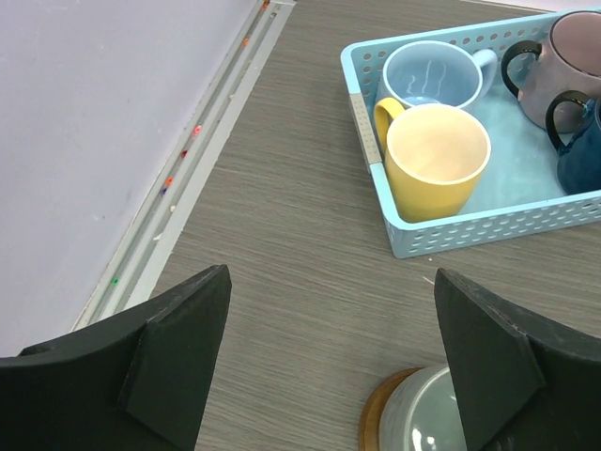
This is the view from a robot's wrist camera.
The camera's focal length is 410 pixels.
Which has the larger depth value, the surface at column 122, row 45 or the surface at column 464, row 141? surface at column 122, row 45
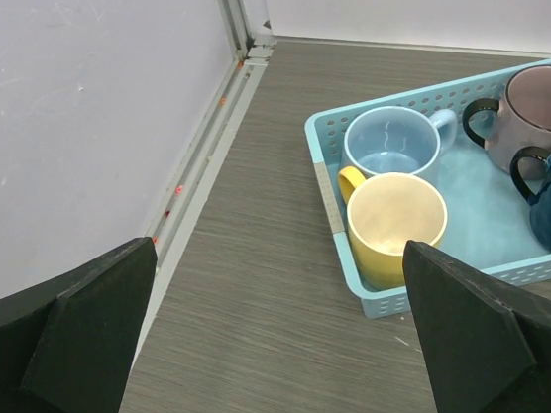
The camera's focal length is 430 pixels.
Which has the larger depth value, the surface at column 109, row 311 or the surface at column 32, row 234? surface at column 32, row 234
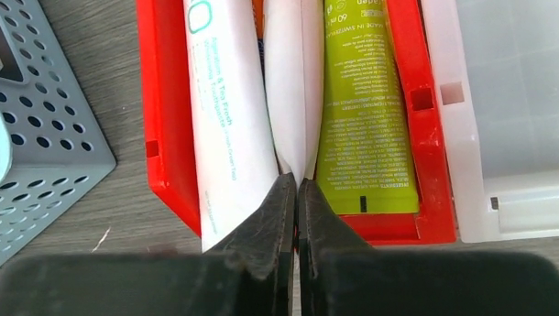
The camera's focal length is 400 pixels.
Which has the larger depth value, the surface at column 452, row 70 or the surface at column 542, row 30? surface at column 542, row 30
